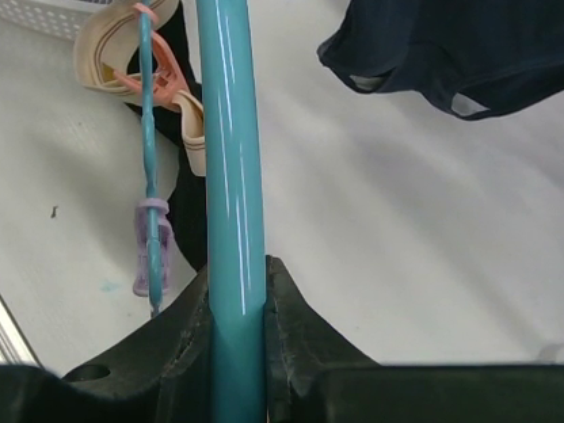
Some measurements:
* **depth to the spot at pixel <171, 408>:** 6.2 centimeters
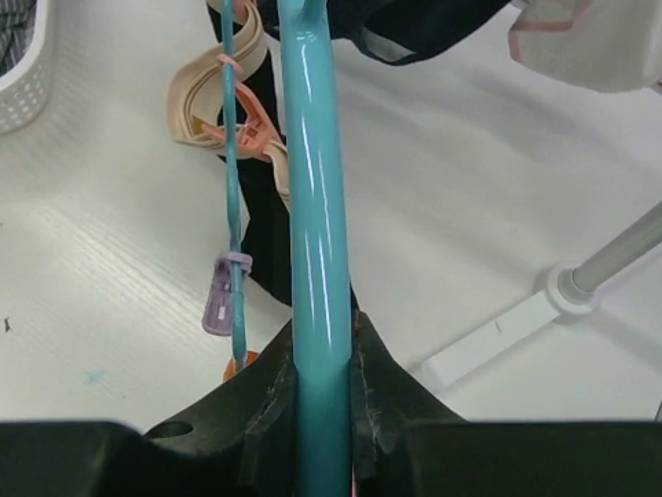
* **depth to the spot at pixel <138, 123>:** 54.0 centimeters
